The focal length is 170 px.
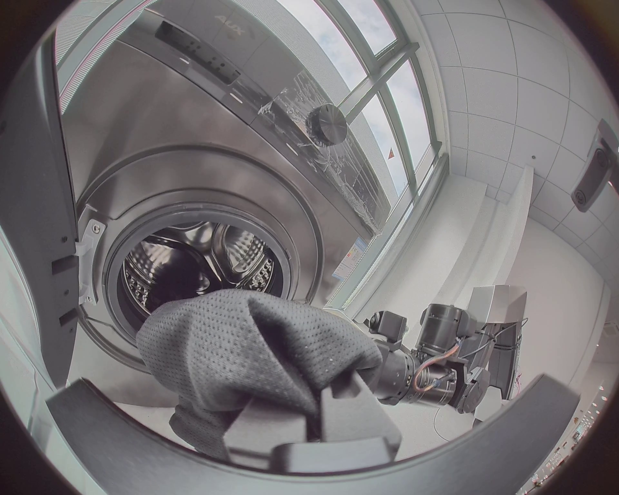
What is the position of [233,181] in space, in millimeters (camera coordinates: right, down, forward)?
(-94, -81, 191)

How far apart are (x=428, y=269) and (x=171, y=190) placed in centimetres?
263.1

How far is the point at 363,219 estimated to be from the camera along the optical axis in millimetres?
350

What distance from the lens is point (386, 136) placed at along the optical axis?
1354 millimetres

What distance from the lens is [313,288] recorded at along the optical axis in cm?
37.2

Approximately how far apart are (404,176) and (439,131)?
982 millimetres

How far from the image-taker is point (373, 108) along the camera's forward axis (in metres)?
1.101

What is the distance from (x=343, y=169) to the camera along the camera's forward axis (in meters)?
0.254

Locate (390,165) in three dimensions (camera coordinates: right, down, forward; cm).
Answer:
(87.8, -87.9, 159.9)

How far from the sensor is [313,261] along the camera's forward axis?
33.4 centimetres

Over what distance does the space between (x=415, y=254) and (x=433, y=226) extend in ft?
1.735

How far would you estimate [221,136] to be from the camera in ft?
0.483

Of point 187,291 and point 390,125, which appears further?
point 390,125

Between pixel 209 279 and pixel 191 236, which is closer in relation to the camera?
pixel 191 236

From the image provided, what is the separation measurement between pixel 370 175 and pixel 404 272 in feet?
7.507

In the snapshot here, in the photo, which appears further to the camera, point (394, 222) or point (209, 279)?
point (394, 222)

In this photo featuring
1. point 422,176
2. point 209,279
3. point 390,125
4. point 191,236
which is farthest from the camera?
point 422,176

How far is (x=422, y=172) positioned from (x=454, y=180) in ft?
2.232

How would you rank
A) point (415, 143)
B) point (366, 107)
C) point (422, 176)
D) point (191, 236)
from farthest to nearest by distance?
point (422, 176) > point (415, 143) > point (366, 107) > point (191, 236)

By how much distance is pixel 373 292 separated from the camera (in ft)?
7.118

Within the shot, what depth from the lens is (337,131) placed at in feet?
0.672

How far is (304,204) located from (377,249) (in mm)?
2048

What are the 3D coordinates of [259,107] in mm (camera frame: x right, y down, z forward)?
(-56, -156, 150)
